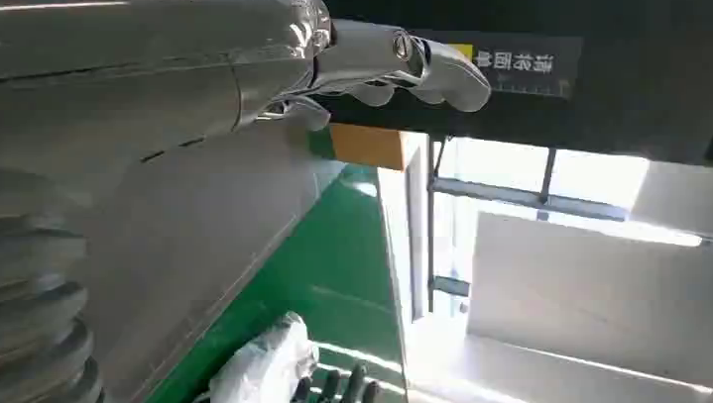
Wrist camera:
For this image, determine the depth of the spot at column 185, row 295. about 0.38 metres
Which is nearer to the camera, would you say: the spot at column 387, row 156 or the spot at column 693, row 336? the spot at column 387, row 156
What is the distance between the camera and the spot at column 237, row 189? about 0.43 metres
